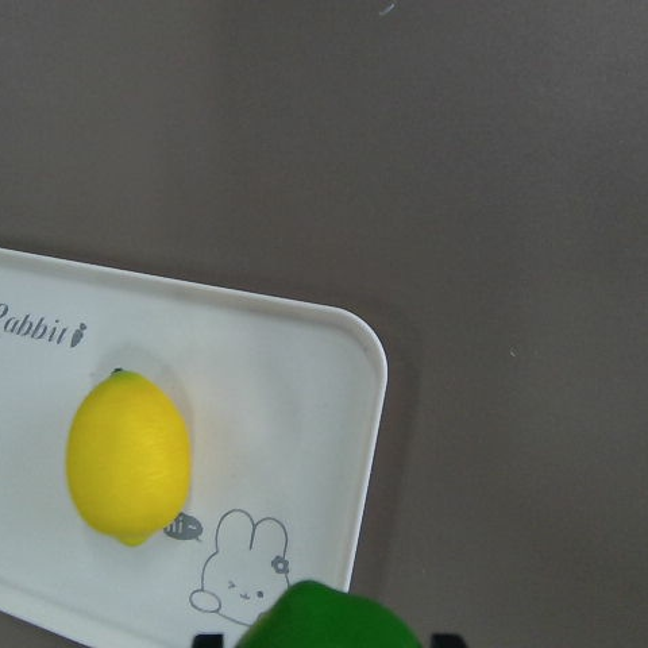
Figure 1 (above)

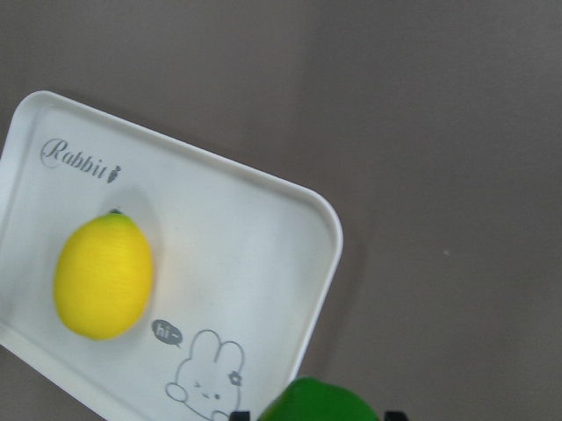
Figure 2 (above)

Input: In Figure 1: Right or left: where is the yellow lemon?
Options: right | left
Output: left
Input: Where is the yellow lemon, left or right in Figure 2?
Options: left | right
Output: left
